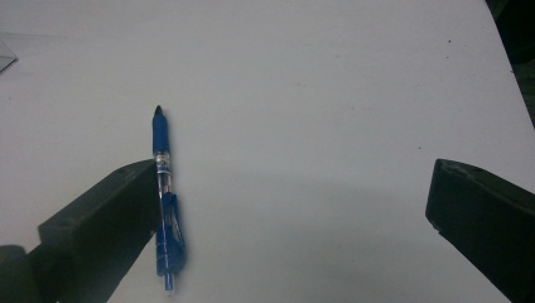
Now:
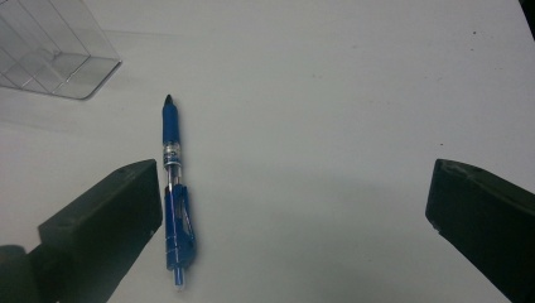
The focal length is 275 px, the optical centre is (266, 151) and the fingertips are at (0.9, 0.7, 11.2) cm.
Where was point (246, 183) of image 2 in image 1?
[235, 190]
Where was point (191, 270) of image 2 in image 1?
[181, 276]
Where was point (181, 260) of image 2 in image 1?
[170, 266]
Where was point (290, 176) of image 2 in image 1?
[279, 182]
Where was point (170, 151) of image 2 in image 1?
[160, 161]
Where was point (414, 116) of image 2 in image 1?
[395, 122]
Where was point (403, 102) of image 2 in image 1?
[385, 109]
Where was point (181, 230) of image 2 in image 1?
[170, 237]
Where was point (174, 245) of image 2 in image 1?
[164, 251]
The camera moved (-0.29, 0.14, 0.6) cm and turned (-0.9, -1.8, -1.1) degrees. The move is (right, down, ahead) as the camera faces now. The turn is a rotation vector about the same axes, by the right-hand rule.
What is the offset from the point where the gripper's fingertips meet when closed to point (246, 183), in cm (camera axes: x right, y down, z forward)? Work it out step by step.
Same point in image 1: (235, 190)
Lens distortion: small
Without the rotation = (235, 190) rotated by (0.9, 1.8, 1.1) degrees = (243, 185)
Disparity in x = 243 - 246 = -3 px, too small to triangulate
Depth by eye ~ 17.6 cm
Right of the camera = (x - centre x) * depth / focal length = (246 - 266) * 17.6 / 275 = -1.3 cm
Down from the camera = (y - centre y) * depth / focal length = (183 - 151) * 17.6 / 275 = 2.0 cm
Offset = (right, down, depth) - fingertips = (-1.3, 2.0, 17.6) - (0.9, 0.7, 11.2) = (-2.2, 1.3, 6.4) cm
If I closed now, would that point be between the fingertips? no
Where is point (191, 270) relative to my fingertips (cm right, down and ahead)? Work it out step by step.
Same point in image 1: (181, 276)
Lens distortion: small
Without the rotation = (181, 276) rotated by (0.9, 1.8, 1.1) degrees = (189, 268)
Disparity in x = 189 - 191 = -2 px, too small to triangulate
Depth by eye ~ 14.9 cm
Right of the camera = (x - centre x) * depth / focal length = (191 - 266) * 14.9 / 275 = -4.1 cm
Down from the camera = (y - centre y) * depth / focal length = (270 - 151) * 14.9 / 275 = 6.4 cm
Offset = (right, down, depth) - fingertips = (-4.1, 6.4, 14.9) - (0.9, 0.7, 11.2) = (-5.0, 5.7, 3.7) cm
If I closed now, would that point be between the fingertips? no
